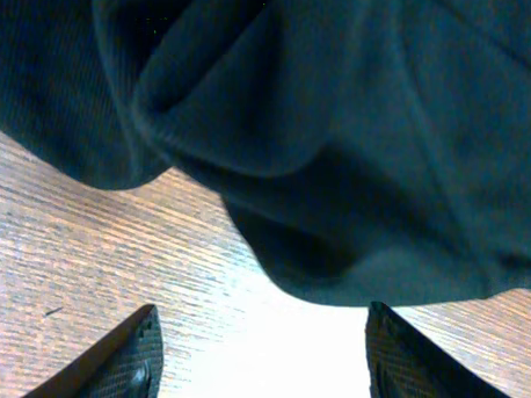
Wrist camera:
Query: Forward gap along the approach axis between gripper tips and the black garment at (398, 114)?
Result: 2.0 in
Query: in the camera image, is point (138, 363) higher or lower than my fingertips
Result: lower
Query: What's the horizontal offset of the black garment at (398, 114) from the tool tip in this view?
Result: 1.7 in to the right
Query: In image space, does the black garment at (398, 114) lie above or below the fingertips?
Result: above
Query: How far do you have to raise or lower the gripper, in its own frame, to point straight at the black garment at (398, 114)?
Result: 1.6 in up
